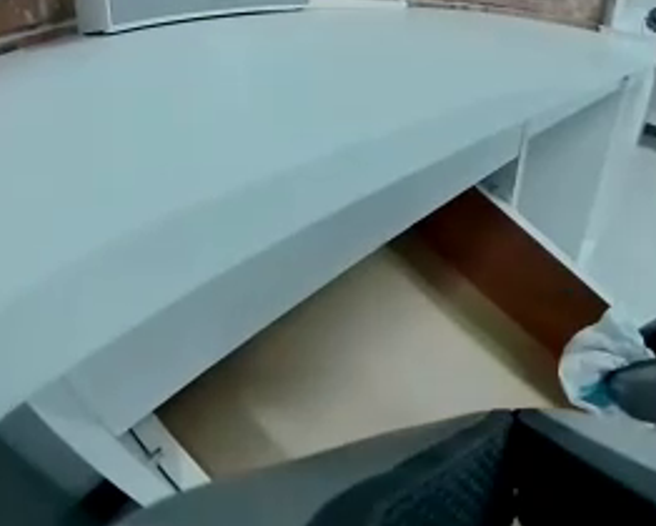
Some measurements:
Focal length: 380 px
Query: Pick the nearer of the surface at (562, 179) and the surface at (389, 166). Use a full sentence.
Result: Comparing the surface at (562, 179) with the surface at (389, 166), the nearer to the camera is the surface at (389, 166).
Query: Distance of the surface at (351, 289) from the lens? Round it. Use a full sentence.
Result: Seen from the camera, the surface at (351, 289) lies at a depth of 34 cm.
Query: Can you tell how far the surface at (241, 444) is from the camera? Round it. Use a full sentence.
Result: The range from the camera to the surface at (241, 444) is 26 cm.
